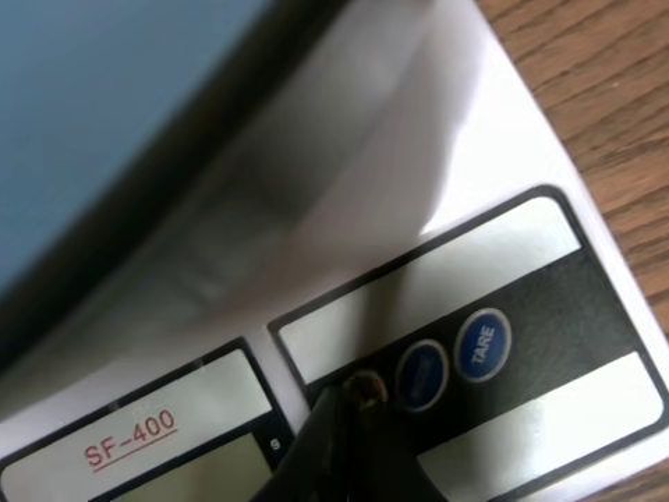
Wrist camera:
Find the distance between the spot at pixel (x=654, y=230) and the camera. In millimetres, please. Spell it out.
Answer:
one hundred six millimetres
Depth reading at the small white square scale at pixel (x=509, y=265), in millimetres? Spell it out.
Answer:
ninety-two millimetres
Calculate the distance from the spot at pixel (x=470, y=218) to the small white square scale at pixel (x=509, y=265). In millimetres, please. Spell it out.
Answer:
thirteen millimetres
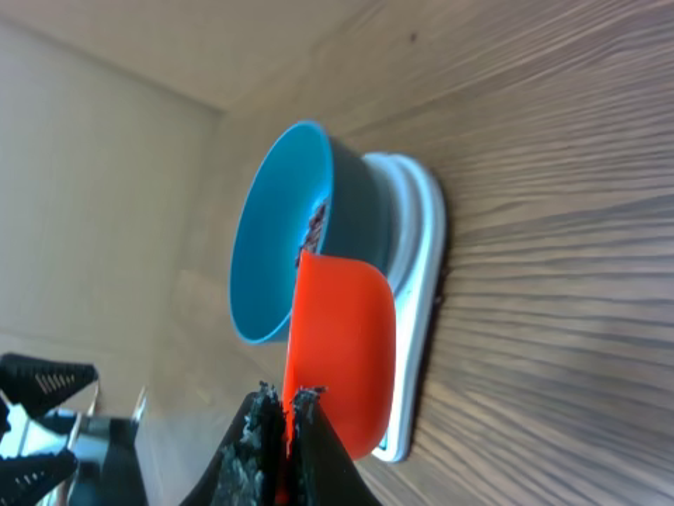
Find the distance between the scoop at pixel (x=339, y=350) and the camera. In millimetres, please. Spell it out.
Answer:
one hundred twenty millimetres
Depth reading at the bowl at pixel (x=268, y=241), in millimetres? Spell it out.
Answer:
four hundred fifteen millimetres
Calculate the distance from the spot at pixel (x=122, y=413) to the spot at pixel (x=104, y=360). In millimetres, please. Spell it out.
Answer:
one hundred forty-five millimetres
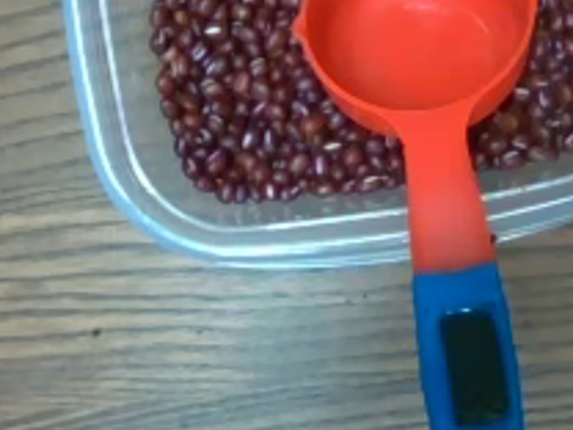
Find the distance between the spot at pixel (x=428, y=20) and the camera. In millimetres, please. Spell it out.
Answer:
two hundred sixty-four millimetres
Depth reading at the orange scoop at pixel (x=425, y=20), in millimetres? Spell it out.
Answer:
two hundred sixty-four millimetres
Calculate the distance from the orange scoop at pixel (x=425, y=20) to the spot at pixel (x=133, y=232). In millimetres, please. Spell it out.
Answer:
one hundred twenty-seven millimetres
